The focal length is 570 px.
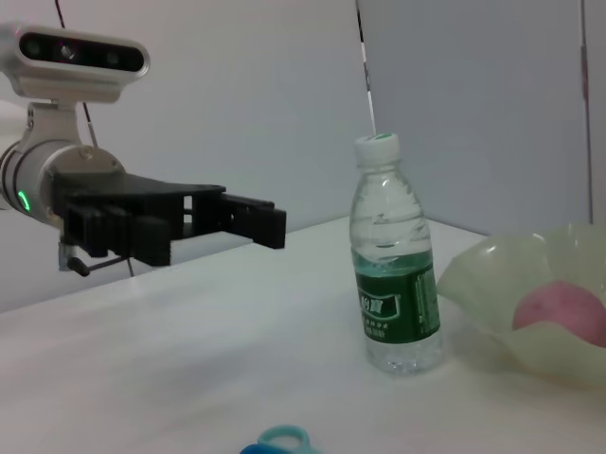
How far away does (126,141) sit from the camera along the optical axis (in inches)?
29.86

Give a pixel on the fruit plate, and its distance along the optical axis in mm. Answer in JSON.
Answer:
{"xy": [492, 285], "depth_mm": 485}

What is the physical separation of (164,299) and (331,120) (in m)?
0.365

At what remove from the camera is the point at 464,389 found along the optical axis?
0.400 m

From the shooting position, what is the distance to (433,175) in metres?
0.772

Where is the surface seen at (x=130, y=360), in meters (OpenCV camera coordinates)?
(-0.166, 0.123, 0.534)

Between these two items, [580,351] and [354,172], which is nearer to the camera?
[580,351]

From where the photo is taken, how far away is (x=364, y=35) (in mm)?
836

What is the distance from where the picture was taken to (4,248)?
2.417ft

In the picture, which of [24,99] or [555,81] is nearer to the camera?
[555,81]

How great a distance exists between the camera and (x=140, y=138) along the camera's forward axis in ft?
2.508

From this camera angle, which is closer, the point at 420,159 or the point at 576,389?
the point at 576,389

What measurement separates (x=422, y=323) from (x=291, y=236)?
17.65 inches

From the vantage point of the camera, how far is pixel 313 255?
29.17 inches

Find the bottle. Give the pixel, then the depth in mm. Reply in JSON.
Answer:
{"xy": [393, 294], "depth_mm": 407}

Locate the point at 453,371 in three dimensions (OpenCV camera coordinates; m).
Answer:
(0.105, 0.105, 0.424)

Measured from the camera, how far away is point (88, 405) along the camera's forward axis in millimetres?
468

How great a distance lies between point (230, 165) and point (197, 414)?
0.452 meters

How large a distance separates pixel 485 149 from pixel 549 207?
4.20 inches
